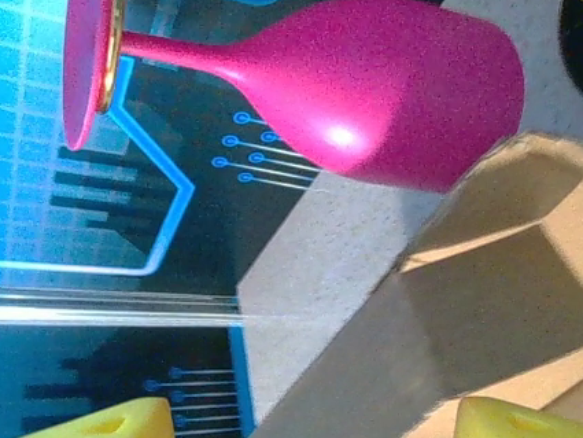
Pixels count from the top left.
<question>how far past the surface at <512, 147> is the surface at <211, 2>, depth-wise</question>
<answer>31.6 centimetres</answer>
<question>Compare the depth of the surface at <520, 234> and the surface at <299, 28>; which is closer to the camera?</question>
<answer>The surface at <520, 234></answer>
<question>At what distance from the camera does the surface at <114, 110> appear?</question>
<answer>53.8 centimetres</answer>
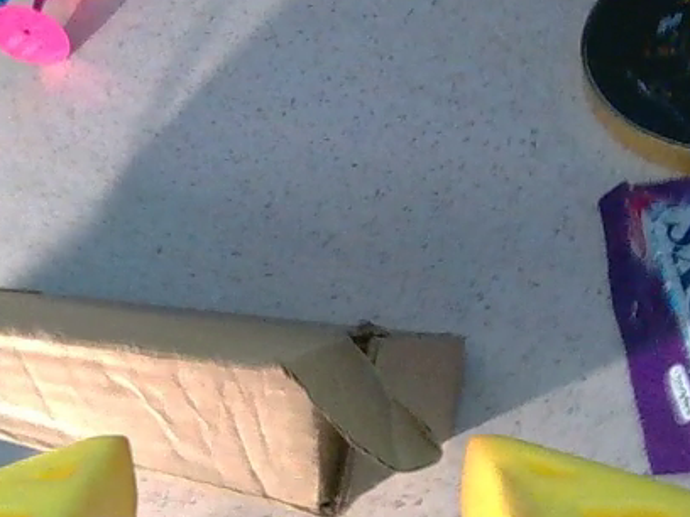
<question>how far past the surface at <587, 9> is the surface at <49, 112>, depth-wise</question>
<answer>15.5 centimetres</answer>
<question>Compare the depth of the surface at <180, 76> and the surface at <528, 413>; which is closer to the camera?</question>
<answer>The surface at <528, 413></answer>
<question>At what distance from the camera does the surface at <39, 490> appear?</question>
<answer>7.3 centimetres</answer>
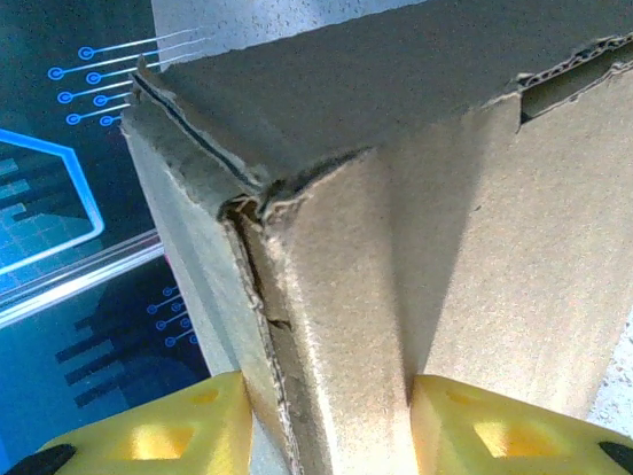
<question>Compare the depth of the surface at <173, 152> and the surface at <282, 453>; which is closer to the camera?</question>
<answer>The surface at <173, 152></answer>
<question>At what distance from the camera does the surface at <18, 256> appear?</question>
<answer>73.4 centimetres</answer>
